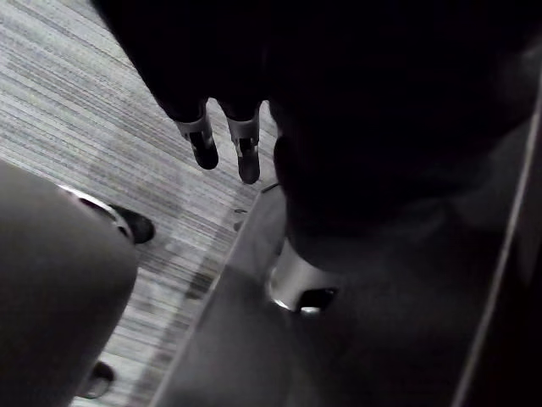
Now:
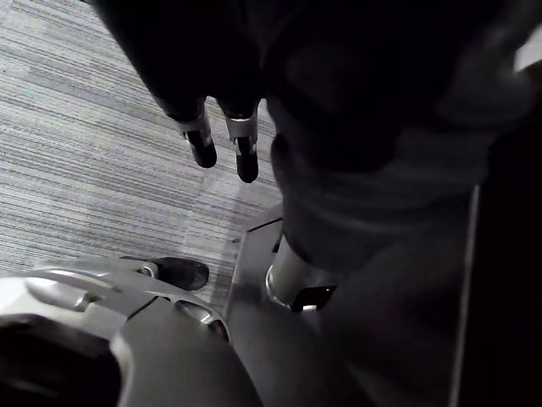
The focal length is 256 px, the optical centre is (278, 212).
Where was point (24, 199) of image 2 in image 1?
[41, 121]
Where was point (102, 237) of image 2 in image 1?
[110, 177]
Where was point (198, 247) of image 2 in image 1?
[201, 208]
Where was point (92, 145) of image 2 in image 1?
[119, 84]
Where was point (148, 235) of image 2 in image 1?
[155, 185]
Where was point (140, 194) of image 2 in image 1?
[155, 143]
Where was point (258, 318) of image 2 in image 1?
[274, 254]
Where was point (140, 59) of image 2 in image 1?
on the gripper
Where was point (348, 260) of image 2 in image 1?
on the gripper
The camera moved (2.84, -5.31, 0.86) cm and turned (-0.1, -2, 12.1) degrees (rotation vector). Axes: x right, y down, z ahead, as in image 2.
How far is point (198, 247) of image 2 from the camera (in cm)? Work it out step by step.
In image 1: (201, 208)
Lens distortion: small
Corrected for the turn = (201, 208) rotated by (0.1, 2, -12.1) degrees = (211, 223)
Disparity in y = 223 - 247 = -24 px
Pixels from centre = 223 - 212 = 11 px
Depth = (focal length * move down - pixels from centre * move ahead) / disparity = (256 * (-5.31) - 11 * 0.86) / (-24) = (-1359.36 - 9.46) / (-24) = -1368.82 / (-24) = 57.0 cm
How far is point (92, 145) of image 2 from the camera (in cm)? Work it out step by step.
In image 1: (119, 84)
Lens distortion: small
Corrected for the turn = (119, 84) rotated by (0.1, 2, -12.1) degrees = (108, 121)
Disparity in y = 121 - 145 = -24 px
Pixels from centre = 121 - 212 = -91 px
Depth = (focal length * move down - pixels from centre * move ahead) / disparity = (256 * (-5.31) - (-91) * 0.86) / (-24) = (-1359.36 - (-78.26)) / (-24) = -1281.1 / (-24) = 53.4 cm
